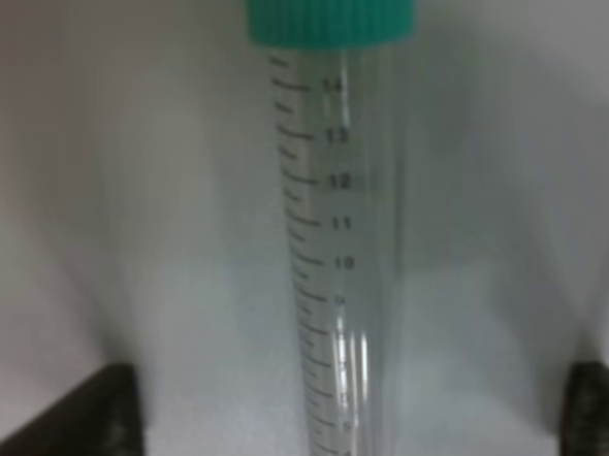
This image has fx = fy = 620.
[INFO] the test tube at (330, 290) lateral offset from jaws: Left 0.4 cm
[INFO] Euclidean distance to the teal cap at (330, 21) from fingertips: 7.3 cm
[INFO] Gripper-view vertical move to the test tube at (330, 290): Up
